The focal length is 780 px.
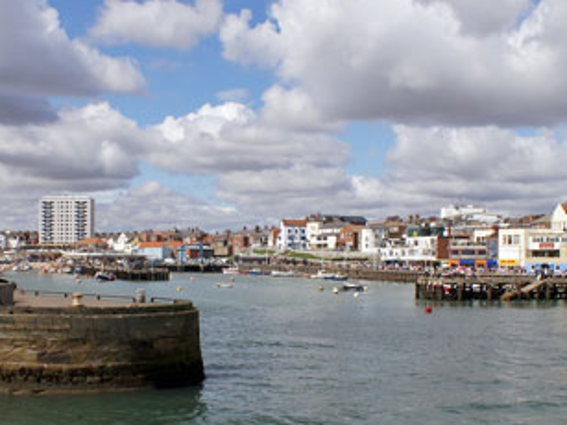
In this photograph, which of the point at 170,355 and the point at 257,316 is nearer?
the point at 170,355

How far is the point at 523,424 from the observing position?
2523 cm

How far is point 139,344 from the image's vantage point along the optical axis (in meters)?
26.5

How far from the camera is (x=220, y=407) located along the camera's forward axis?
26.0 meters

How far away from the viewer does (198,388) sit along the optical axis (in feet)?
93.2

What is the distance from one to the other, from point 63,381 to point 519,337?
31344mm

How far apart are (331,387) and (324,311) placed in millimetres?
38484

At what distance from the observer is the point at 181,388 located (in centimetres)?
2774

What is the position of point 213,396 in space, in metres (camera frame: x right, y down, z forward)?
(-2.52, 6.55, 27.59)

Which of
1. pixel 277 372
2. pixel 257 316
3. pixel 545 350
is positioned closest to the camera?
pixel 277 372

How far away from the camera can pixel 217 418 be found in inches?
963

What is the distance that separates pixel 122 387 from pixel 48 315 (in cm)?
349

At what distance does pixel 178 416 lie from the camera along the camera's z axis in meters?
24.3

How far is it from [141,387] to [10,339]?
4.74 metres

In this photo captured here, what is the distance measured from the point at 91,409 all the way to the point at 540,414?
582 inches

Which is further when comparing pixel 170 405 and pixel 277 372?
pixel 277 372

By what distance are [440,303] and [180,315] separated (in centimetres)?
5435

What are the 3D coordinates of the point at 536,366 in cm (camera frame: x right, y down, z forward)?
(1150, 705, 3645)

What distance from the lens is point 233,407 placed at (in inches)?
1028

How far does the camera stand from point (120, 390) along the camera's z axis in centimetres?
2599

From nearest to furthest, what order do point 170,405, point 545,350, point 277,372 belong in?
point 170,405 → point 277,372 → point 545,350

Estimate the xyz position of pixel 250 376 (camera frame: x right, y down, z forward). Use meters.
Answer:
(-1.41, 6.82, 32.40)

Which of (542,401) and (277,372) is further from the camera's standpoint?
(277,372)
